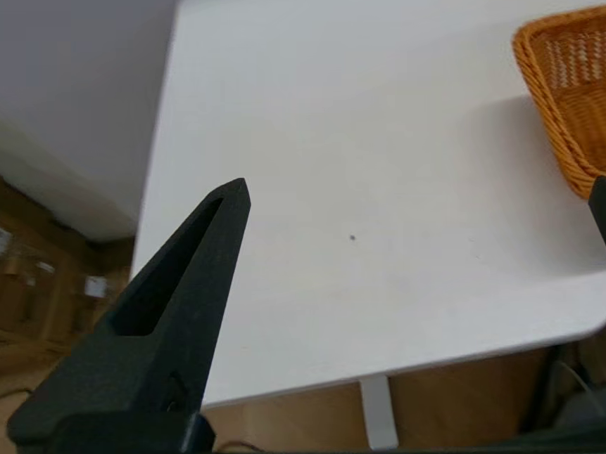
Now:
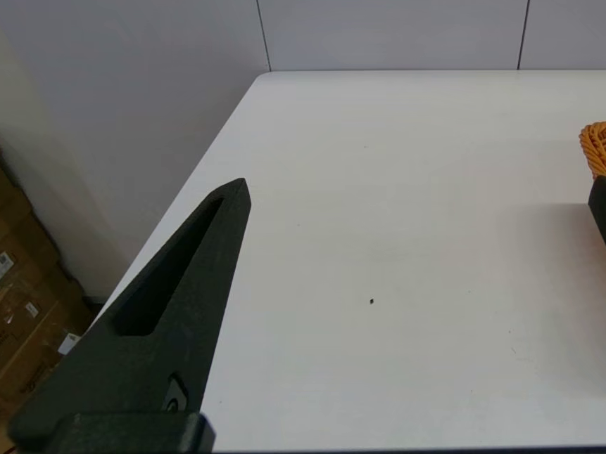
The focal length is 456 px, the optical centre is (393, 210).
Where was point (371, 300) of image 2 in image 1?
[351, 236]
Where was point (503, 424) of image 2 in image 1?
[474, 318]
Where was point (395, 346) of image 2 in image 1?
[380, 273]
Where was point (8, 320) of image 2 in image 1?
[30, 282]
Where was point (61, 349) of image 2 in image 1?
[88, 291]
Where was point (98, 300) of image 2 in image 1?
[100, 241]
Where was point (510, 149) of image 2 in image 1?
[452, 44]
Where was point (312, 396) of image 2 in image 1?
[324, 329]
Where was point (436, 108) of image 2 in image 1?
[373, 7]
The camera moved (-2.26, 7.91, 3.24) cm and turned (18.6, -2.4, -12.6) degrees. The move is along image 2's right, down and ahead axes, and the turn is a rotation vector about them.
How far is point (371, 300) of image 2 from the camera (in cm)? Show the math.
Match in image 1: (351, 236)
Lens distortion: small
Without the rotation = (351, 236) rotated by (-18.6, 2.4, 12.6) degrees = (346, 383)
Shift in y = 383 - 300 = 83 px
Pixels from centre = 383 - 210 = 173 px
Depth = (focal length · move down - pixels from centre · move ahead) / shift = (456 · 7.91 - 173 · 3.24) / 83 = (3606.96 - 560.52) / 83 = 3046.44 / 83 = 36.7 cm
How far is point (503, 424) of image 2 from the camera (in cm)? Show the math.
Match in image 1: (474, 318)
Lens distortion: small
Without the rotation = (474, 318) rotated by (-18.6, 2.4, 12.6) degrees = (460, 516)
Shift in y = 516 - 424 = 92 px
Pixels from centre = 516 - 210 = 306 px
Depth = (focal length · move down - pixels from centre · move ahead) / shift = (456 · 7.91 - 306 · 3.24) / 92 = (3606.96 - 991.44) / 92 = 2615.52 / 92 = 28.4 cm
